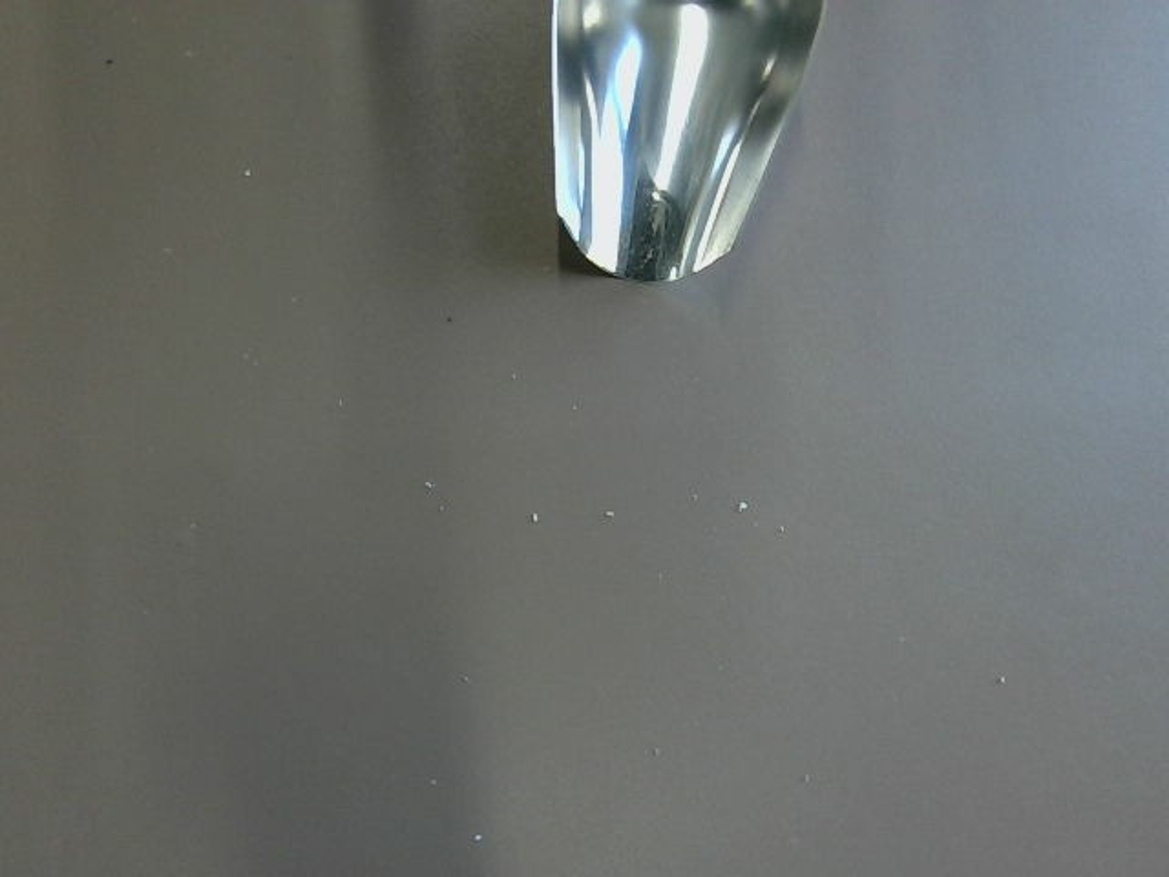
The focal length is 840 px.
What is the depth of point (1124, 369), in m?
0.341
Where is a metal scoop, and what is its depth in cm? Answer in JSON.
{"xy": [671, 90], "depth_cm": 31.7}
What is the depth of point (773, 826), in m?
0.323
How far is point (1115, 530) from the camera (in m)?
0.337
